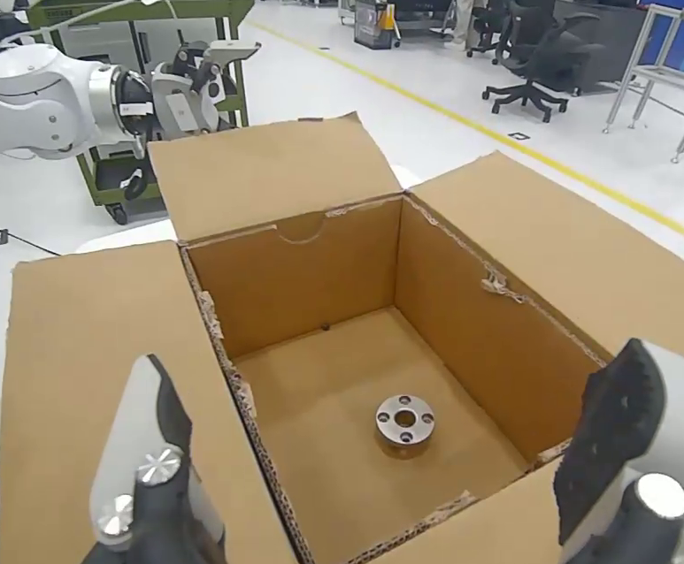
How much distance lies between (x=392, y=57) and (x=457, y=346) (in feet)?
14.19

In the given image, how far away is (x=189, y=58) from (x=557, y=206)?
1.280 ft

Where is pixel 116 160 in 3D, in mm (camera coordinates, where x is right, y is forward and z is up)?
(-869, 1756, 459)

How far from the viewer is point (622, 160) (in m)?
2.56

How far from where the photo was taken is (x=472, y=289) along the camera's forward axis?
1.267 feet

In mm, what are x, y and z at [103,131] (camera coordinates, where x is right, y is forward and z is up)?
(-247, 476, 154)

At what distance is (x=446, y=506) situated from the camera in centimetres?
33.8

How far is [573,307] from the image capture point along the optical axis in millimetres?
300

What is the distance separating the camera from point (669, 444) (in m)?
0.06

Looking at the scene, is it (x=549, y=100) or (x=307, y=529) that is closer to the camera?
(x=307, y=529)

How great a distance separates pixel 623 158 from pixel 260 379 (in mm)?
2964

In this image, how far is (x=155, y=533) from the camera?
0.07 meters

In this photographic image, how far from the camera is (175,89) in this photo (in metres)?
0.46

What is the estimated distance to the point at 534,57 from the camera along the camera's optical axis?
9.770 feet

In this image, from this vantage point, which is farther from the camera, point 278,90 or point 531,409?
point 278,90

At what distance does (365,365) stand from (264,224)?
18.2 cm

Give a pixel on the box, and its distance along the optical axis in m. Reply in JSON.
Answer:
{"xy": [296, 283], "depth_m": 0.458}

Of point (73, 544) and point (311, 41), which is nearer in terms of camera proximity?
point (73, 544)
